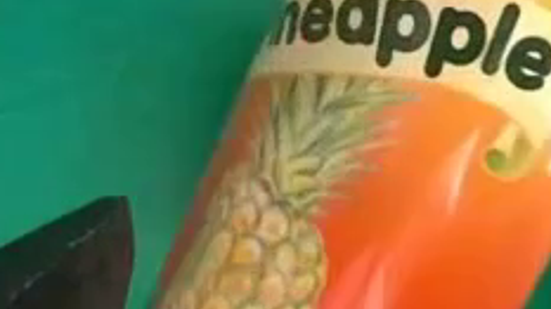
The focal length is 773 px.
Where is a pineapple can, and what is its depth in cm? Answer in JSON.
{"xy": [394, 253], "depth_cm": 10.5}
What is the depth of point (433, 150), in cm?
10.2
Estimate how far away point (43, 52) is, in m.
0.18
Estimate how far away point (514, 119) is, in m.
0.10
